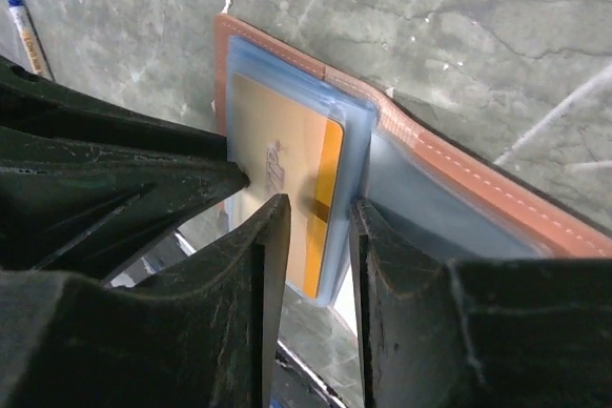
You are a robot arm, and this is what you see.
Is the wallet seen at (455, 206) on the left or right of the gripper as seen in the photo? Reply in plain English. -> With the gripper as reference, the wallet seen at (455, 206) sits to the right.
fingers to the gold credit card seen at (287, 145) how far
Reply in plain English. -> The gap from the gripper tips to the gold credit card seen at (287, 145) is around 25 mm.
